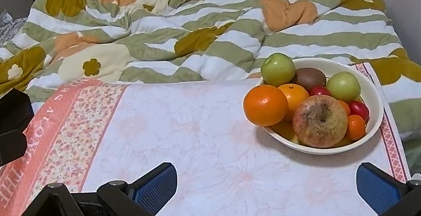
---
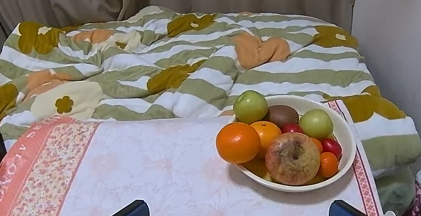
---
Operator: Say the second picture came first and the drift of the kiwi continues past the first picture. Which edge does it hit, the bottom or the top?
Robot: the top
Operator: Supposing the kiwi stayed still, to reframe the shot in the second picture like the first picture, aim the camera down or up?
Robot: down
